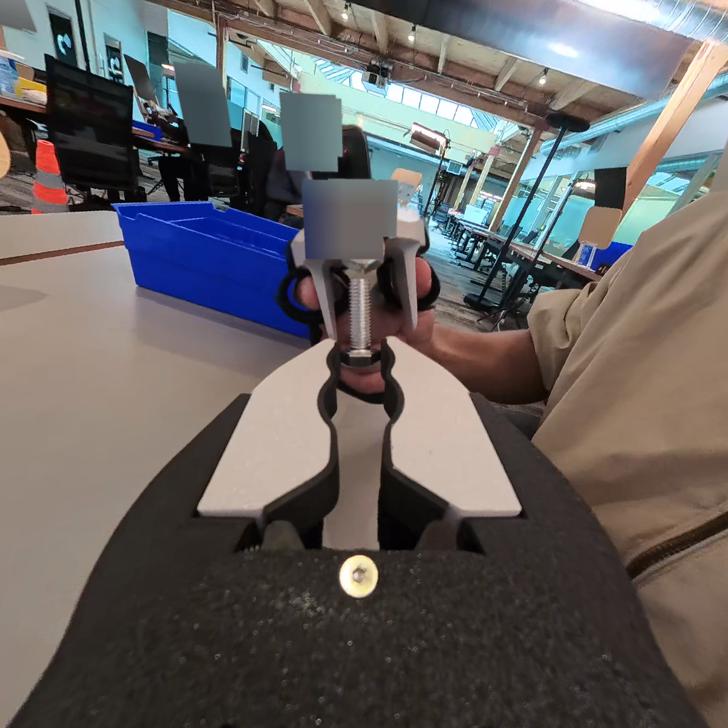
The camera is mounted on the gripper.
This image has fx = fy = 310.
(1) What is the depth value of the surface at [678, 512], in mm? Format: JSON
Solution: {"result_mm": 208}
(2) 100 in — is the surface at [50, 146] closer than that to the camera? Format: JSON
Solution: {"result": true}
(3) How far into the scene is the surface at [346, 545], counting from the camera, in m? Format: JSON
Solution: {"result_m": 0.208}
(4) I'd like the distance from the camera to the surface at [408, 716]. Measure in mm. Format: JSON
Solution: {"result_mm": 37}
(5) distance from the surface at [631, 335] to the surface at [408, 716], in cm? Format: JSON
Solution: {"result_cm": 34.6}
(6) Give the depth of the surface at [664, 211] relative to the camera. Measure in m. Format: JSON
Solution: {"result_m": 3.892}
